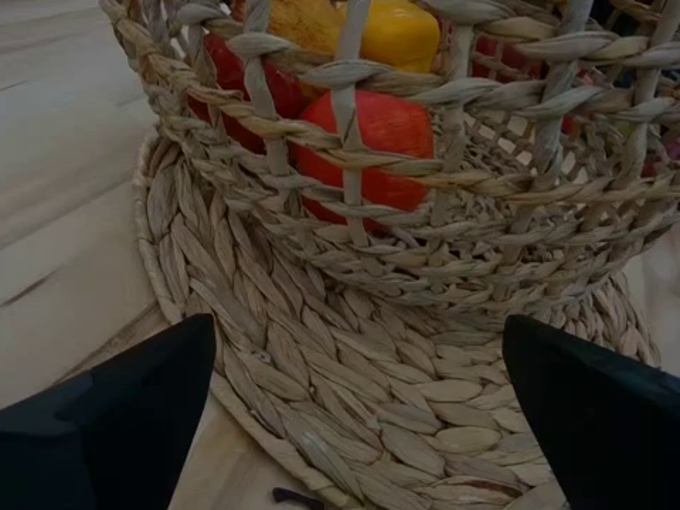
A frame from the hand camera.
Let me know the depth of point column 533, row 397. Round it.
Around 10 cm

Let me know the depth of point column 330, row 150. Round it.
Around 15 cm

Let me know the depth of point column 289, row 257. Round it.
Around 23 cm

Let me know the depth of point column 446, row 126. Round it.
Around 13 cm

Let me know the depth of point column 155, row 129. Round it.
Around 26 cm

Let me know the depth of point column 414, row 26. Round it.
Around 19 cm

